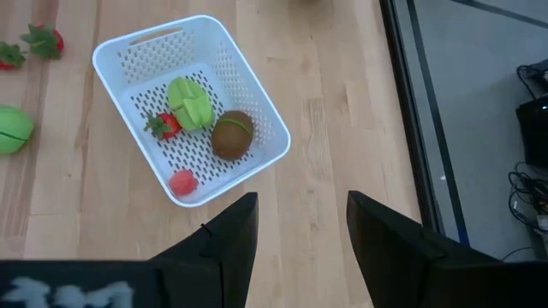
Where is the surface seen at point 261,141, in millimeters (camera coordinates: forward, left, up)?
(368, 18, 19)

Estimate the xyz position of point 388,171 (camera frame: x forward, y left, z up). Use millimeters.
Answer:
(456, -187, -26)

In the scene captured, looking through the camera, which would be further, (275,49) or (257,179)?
(275,49)

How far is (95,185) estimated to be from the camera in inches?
12.45

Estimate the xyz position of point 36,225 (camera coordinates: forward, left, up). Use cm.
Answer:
(29.0, 25.3, -7.4)

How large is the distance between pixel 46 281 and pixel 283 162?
369 millimetres

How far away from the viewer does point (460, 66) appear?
2.005 m

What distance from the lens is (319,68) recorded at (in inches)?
18.32

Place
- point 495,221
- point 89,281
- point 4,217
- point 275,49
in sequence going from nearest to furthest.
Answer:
point 89,281, point 4,217, point 275,49, point 495,221

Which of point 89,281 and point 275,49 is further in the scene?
point 275,49

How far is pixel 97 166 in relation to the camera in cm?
32.2

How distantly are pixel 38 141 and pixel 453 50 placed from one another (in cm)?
246.4

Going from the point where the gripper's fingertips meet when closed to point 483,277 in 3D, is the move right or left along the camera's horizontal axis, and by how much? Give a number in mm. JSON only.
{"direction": "right", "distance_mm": 23}

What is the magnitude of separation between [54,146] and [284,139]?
0.264m

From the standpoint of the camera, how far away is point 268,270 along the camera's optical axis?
355mm

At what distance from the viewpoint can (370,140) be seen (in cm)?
46.0

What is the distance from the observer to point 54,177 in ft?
1.002

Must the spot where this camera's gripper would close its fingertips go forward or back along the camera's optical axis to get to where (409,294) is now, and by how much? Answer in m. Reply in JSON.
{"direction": "back", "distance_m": 0.045}

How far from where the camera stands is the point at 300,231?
38.2 cm

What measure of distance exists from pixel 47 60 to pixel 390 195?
20.05 inches

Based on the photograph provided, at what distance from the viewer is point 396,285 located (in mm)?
70

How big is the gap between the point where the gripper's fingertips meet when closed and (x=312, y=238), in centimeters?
29.5

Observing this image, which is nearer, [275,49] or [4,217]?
[4,217]

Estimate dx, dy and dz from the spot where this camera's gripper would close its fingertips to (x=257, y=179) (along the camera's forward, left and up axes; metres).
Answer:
(0.272, 0.035, -0.014)

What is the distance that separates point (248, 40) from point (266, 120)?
17.1 cm

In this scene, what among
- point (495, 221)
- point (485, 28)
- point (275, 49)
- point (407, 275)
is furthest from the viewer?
point (485, 28)

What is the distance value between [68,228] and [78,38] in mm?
238
